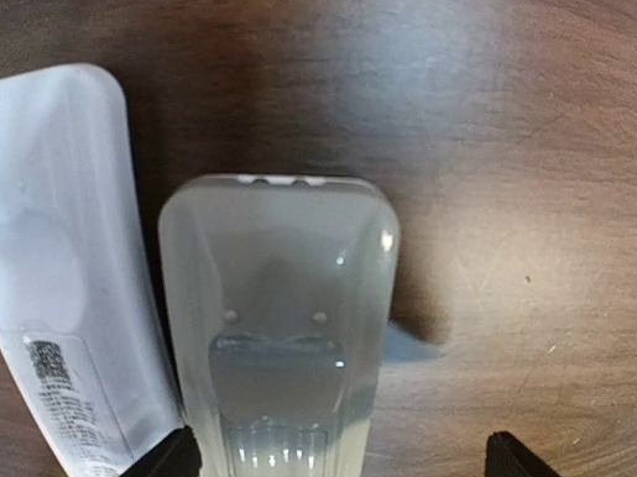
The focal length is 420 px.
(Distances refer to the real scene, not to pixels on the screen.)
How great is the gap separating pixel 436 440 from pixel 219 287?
0.323 feet

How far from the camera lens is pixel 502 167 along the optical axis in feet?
0.310

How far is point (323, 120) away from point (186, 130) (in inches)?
1.21

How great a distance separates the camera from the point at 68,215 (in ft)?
0.244

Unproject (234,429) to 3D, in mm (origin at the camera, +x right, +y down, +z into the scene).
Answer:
(-21, 46, 92)

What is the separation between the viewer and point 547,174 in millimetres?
95

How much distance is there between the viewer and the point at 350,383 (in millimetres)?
88

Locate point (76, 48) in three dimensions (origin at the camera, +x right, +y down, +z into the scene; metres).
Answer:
(-0.056, -0.044, 0.079)

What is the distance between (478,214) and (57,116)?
97 mm

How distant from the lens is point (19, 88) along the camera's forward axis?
0.065 m

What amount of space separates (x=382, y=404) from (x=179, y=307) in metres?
0.071

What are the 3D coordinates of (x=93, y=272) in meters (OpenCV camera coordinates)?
(-0.047, 0.007, 0.079)

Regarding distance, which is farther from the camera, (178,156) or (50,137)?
(178,156)

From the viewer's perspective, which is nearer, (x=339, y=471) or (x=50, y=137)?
(x=50, y=137)

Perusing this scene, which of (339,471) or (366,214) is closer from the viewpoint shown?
(366,214)

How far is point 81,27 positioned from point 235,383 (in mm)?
88

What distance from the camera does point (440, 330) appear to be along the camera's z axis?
0.111 metres

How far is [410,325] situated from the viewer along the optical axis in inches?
4.32

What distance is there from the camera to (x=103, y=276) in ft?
0.262

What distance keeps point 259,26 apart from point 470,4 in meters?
0.047

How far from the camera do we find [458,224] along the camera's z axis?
0.326 feet
